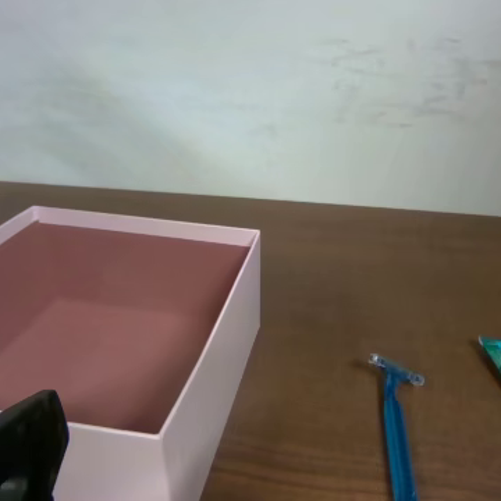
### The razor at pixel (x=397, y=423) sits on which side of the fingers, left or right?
right

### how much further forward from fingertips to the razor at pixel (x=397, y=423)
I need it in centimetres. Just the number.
15.4

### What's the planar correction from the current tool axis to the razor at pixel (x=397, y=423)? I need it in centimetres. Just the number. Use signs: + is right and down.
[7.6, 16.0]

